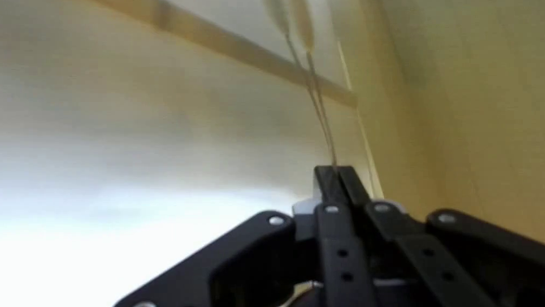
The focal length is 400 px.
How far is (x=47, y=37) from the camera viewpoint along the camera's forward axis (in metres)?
0.221

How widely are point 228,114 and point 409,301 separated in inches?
10.59

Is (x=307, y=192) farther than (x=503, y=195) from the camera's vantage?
No

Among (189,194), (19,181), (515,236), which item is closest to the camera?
(515,236)

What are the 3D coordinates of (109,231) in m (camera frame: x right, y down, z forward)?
(-0.095, 0.045, 0.230)

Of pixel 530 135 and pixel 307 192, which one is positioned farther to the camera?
pixel 530 135

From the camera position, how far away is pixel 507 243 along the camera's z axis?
0.358 feet

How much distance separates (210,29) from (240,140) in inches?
4.01

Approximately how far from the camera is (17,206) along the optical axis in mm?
193

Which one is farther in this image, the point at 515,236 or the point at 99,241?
the point at 99,241

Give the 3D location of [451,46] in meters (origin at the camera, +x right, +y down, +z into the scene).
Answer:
(0.349, -0.210, 0.779)

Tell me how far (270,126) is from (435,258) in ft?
0.993

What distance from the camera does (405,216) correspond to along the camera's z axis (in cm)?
12.6

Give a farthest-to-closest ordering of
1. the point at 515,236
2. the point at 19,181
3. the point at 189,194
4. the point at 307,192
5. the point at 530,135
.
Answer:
the point at 530,135 → the point at 307,192 → the point at 189,194 → the point at 19,181 → the point at 515,236

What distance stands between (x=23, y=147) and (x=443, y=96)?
764 millimetres

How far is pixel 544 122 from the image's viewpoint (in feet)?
2.325

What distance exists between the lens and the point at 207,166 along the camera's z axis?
30.8 centimetres

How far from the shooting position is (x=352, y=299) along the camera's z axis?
0.081 metres

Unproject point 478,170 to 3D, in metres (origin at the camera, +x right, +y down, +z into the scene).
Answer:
(0.394, 0.032, 0.771)

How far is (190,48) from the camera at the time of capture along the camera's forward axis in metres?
0.320

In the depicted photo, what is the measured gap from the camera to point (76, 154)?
222 millimetres

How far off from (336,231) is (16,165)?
0.550 feet

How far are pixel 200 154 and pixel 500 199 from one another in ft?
2.182
